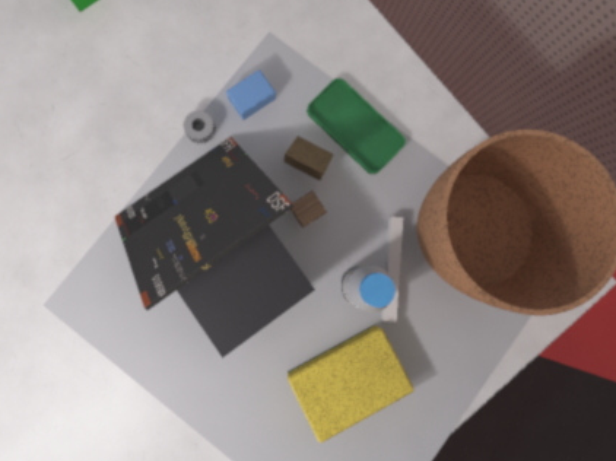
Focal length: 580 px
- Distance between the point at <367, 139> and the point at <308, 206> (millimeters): 101
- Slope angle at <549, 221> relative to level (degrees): 81
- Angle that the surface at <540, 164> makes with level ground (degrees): 85
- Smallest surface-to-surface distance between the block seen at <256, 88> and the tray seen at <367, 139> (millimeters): 36
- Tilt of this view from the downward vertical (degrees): 5
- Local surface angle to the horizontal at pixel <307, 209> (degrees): 0
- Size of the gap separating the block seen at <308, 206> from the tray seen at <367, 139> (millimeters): 58
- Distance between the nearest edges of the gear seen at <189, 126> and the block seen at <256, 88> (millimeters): 28
